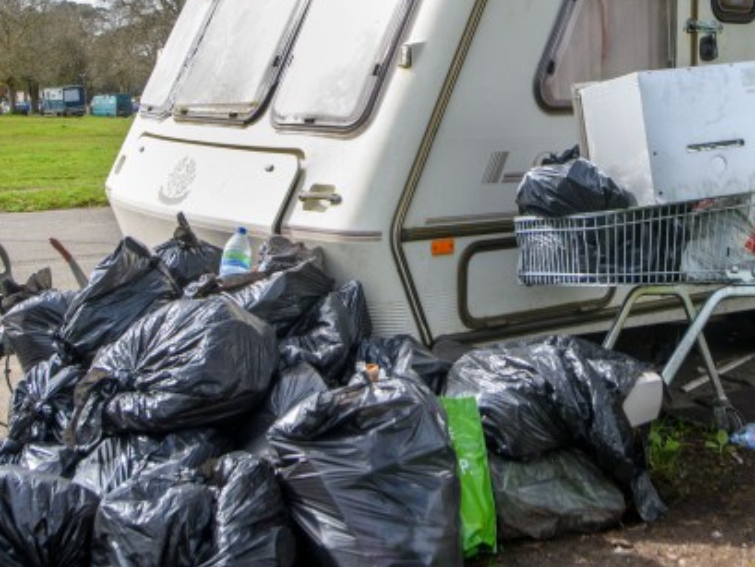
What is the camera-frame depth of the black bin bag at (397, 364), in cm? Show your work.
Opposite edges: (359, 346), (449, 372)
True span across the view ≈ 34.1 cm
Span in pixels = √((449 - 359)² + (372 - 346)²) = 94 px
Focal length ≈ 1130 px
Distance = focal length × true span / span in pixels = 1130 × 34.1 / 94 = 409.9 cm
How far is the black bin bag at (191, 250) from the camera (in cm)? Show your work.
Opposite edges: (170, 235), (214, 275)
True span across the view ≈ 24.3 cm
Span in pixels = √((214 - 170)² + (275 - 235)²) = 59 px
Distance = focal length × true span / span in pixels = 1130 × 24.3 / 59 = 465.4 cm
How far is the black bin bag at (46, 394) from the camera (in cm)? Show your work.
Opposite edges: (55, 354), (23, 444)
True span across the view ≈ 33.9 cm
Span in pixels = √((55 - 23)² + (444 - 354)²) = 96 px
Distance = focal length × true span / span in pixels = 1130 × 33.9 / 96 = 399.0 cm
